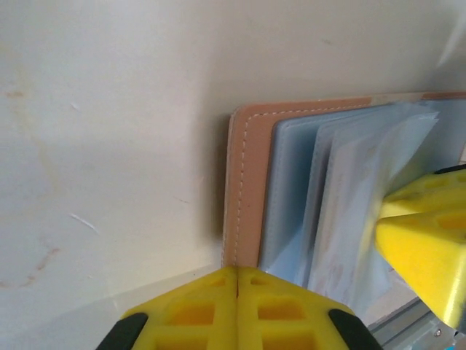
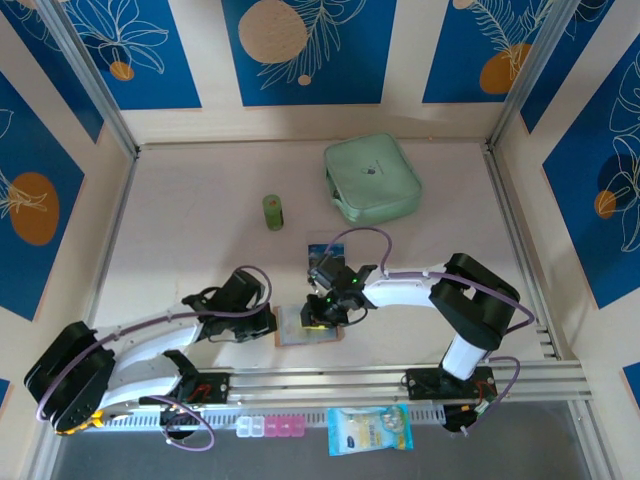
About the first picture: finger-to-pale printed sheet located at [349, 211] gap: 2 inches.
